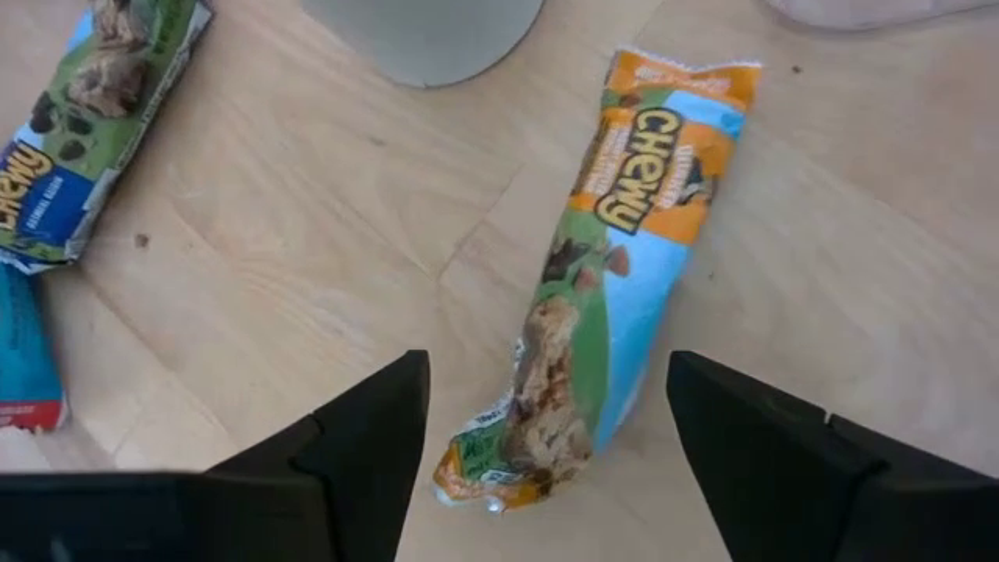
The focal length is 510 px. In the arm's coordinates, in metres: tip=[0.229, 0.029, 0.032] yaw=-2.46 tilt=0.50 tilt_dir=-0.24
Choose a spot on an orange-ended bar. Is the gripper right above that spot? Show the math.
Orange-ended bar: pixel (606, 273)
Going straight down, the gripper lands at: (565, 360)
Offset right in the image ≈ 0.010 m
Offset up in the image ≈ 0.022 m
Image right, in the arm's axes = (cos(yaw), sin(yaw)) = (cos(-2.46), sin(-2.46)) = (-0.777, -0.630)
Image up, in the arm's axes = (-sin(yaw), cos(yaw)) = (0.630, -0.777)
Move = offset right × image right + offset up × image up = 0.010 × (-0.777, -0.630) + 0.022 × (0.630, -0.777) = (0.006, -0.023) m
New position = tip + move = (0.229, 0.029) + (0.006, -0.023) = (0.235, 0.006) m
Length of the move = √(0.006² + (-0.023)²) = 0.024 m
Lined up (within 0.02 m)? 0.024 ≥ 0.02, so no
